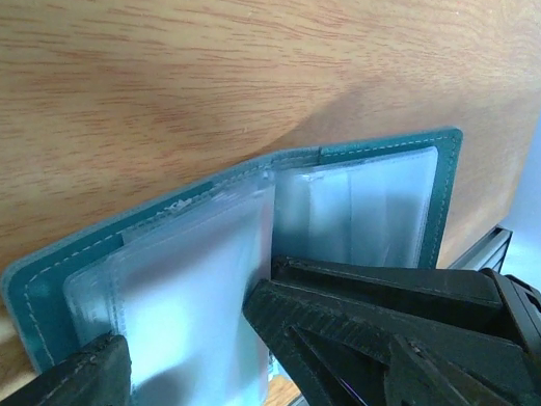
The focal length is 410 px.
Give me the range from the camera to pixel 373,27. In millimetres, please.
162 mm.

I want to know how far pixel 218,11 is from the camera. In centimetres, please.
10.4 cm.

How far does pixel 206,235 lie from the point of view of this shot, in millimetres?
110 mm.

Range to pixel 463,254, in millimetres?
442 mm.

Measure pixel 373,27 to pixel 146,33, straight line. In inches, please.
4.0 in.

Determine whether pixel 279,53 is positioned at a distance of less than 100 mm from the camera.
No.

